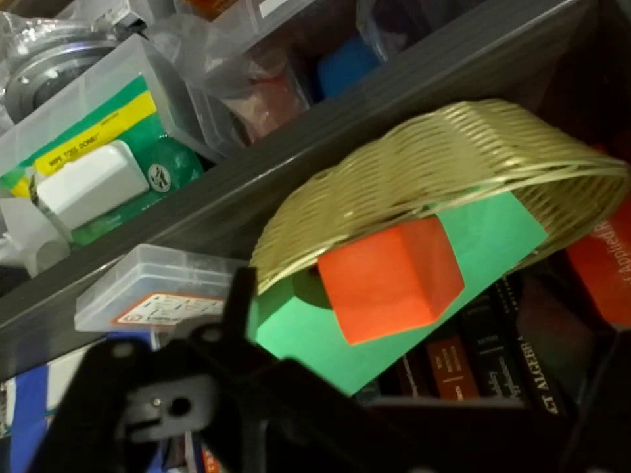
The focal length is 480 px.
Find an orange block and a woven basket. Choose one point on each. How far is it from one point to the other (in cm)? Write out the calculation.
Orange block: pixel (391, 276), depth ≈ 17.6 cm
Woven basket: pixel (473, 152), depth ≈ 21.7 cm
Offset in the image plane ≈ 6.9 cm
Depth offset = 21.7 - 17.6 = 4.1 cm
Total distance = sqrt(offset in the image plane^2 + depth offset^2) = sqrt(6.9^2 + 4.1^2) = 8.0 cm
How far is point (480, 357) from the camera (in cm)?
37.0
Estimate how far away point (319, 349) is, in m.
0.28
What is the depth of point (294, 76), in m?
0.45
